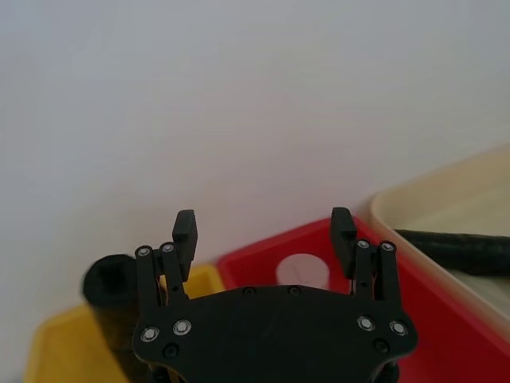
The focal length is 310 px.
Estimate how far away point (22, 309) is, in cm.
27.6
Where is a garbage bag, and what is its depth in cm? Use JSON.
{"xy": [455, 253], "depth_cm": 38.6}
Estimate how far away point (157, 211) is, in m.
0.29
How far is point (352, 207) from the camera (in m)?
0.41
